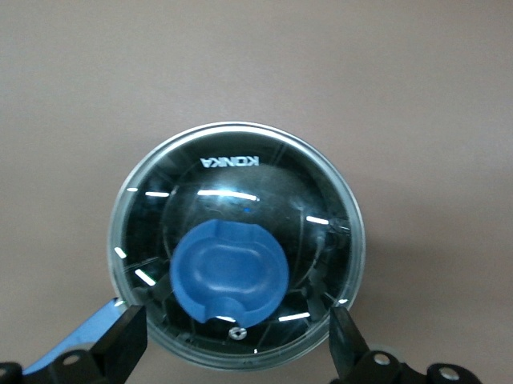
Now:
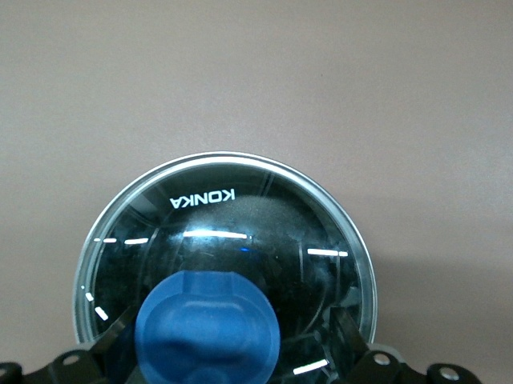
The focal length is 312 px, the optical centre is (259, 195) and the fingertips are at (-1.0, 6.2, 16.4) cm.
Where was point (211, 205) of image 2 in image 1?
[237, 168]
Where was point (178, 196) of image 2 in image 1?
[208, 157]
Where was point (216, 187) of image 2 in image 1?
[242, 153]
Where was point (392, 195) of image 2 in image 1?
[387, 178]
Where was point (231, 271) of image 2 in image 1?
[254, 223]
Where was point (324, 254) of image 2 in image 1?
[326, 220]
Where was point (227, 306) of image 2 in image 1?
[246, 251]
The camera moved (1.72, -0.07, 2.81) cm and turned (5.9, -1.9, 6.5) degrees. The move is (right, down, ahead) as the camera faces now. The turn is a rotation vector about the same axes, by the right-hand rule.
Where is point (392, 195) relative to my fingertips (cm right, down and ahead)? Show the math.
Same point in image 1: (387, 178)
Lens distortion: small
Without the rotation = (387, 178) rotated by (-5.9, 1.9, -6.5) degrees = (398, 195)
Shift in x = 398 - 392 = 6 px, too small to triangulate
Depth ≈ 25.5 cm
Right of the camera = (x - centre x) × depth / focal length = (392 - 259) × 25.5 / 312 = 10.9 cm
Down from the camera = (y - centre y) × depth / focal length = (195 - 195) × 25.5 / 312 = 0.0 cm
Offset = (right, down, depth) - fingertips = (10.9, 0.0, 25.5) - (-1.0, 6.2, 16.4) = (11.9, -6.2, 9.1) cm
Between the fingers? no
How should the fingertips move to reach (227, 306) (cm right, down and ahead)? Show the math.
Same point in image 1: (246, 251)
Lens distortion: small
Without the rotation = (246, 251) rotated by (-5.9, 1.9, -6.5) degrees = (265, 285)
Shift in x = 265 - 227 = 38 px
Pixels from centre = 265 - 259 = 6 px
Depth = (focal length × move right - pixels from centre × move ahead) / shift = (312 × 1.72 - 6 × 2.81) / 38 = (536.64 - 16.86) / 38 = 519.78 / 38 = 13.7 cm
Right of the camera = (x - centre x) × depth / focal length = (227 - 259) × 13.7 / 312 = -1.4 cm
Down from the camera = (y - centre y) × depth / focal length = (306 - 195) × 13.7 / 312 = 4.9 cm
Offset = (right, down, depth) - fingertips = (-1.4, 4.9, 13.7) - (-1.0, 6.2, 16.4) = (-0.4, -1.3, -2.7) cm
Between the fingers? maybe
